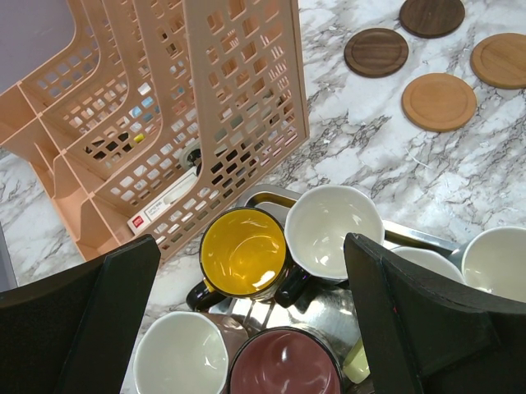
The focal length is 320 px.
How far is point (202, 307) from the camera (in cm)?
32.6
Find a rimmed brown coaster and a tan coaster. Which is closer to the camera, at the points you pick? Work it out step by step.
Rimmed brown coaster: pixel (376, 52), depth ~ 46.4 cm
Tan coaster: pixel (439, 102), depth ~ 41.9 cm
Comparison: 41.9 < 46.4
Answer: tan coaster
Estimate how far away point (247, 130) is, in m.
0.334
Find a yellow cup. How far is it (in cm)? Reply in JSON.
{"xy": [243, 252], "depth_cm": 39.0}
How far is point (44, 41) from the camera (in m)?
0.464
